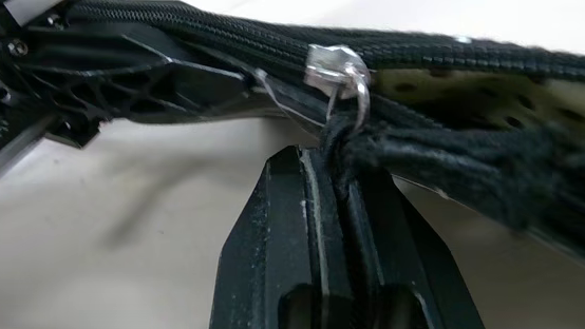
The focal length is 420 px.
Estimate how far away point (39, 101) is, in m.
0.13
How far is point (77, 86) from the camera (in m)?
0.12
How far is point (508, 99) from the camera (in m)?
0.07
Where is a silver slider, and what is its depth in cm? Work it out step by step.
Location: (337, 70)
Edges: (308, 85), (368, 87)
Span in pixels = sqrt((368 - 308)^2 + (87 - 85)^2) = 60 px
Real span ≈ 1.1 cm
Depth = focal length * real span / span in pixels = 420 * 1.1 / 60 = 7.7 cm
